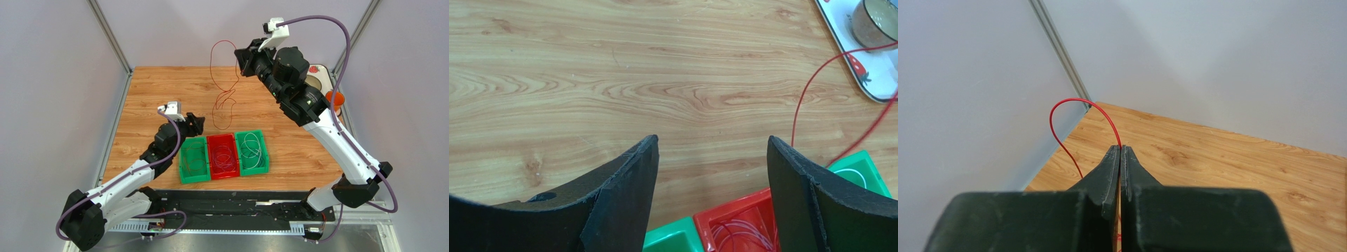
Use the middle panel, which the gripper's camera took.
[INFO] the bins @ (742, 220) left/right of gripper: right
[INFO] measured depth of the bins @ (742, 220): 13 in
